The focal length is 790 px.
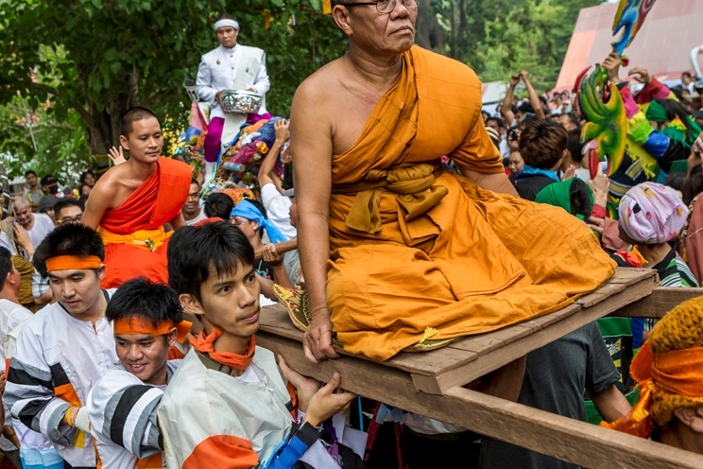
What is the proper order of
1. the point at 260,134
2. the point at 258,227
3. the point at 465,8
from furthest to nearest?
the point at 465,8
the point at 260,134
the point at 258,227

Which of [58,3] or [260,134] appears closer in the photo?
[260,134]

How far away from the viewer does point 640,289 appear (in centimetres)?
264

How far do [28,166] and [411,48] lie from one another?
14.9 metres

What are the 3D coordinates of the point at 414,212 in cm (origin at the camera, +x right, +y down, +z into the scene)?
(21, -7, 267)

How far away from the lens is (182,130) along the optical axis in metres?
12.3

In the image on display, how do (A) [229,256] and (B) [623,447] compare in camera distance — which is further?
(A) [229,256]

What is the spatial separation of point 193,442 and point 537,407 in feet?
3.90

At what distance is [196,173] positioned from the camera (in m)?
8.14

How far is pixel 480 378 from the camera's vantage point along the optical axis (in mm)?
2531

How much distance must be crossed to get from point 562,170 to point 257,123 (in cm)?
284

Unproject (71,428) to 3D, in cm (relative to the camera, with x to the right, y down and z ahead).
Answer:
(-115, 80, 322)

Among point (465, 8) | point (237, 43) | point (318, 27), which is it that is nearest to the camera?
point (237, 43)

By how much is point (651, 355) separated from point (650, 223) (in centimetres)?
202

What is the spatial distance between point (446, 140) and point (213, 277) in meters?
0.94

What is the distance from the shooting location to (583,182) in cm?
435

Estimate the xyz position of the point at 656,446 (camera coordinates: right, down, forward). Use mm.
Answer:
(643, 448, 1660)

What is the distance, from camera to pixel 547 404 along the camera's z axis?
107 inches

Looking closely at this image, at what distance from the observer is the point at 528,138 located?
5167 millimetres

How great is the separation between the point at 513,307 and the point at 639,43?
26172 mm

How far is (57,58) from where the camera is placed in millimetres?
13325

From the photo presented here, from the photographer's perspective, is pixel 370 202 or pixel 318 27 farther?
pixel 318 27

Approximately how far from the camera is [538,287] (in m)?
2.49
